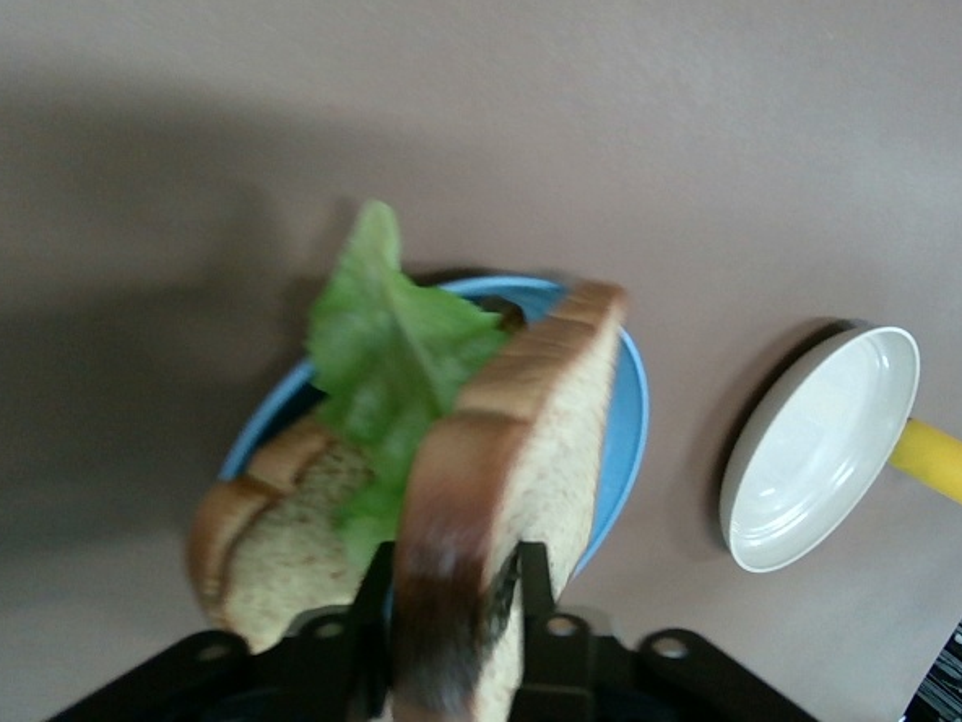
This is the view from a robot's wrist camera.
The sideways and vertical offset from the gripper's axis to the blue plate at pixel (535,295) is 0.023 metres right and 0.072 metres up.
The camera is separated from the cream-white plate at pixel (819,436) by 0.468 metres.
Centering the tool tip on the cream-white plate at pixel (819,436) calls for a sideways translation of 0.247 metres right.
Along the gripper's pointing direction, the blue plate at pixel (535,295) lies ahead of the fingertips by 0.092 metres.
